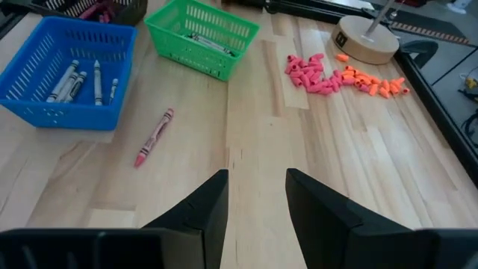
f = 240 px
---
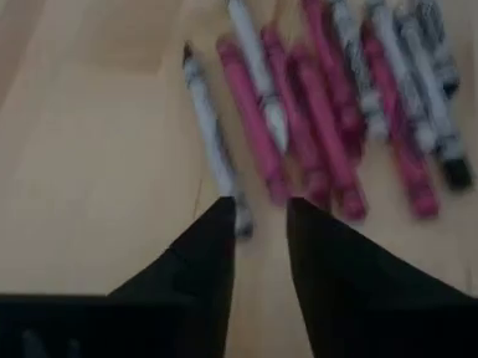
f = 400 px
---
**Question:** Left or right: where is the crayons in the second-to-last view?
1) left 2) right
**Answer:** 1)

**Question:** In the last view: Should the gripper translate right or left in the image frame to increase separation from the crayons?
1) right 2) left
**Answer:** 2)

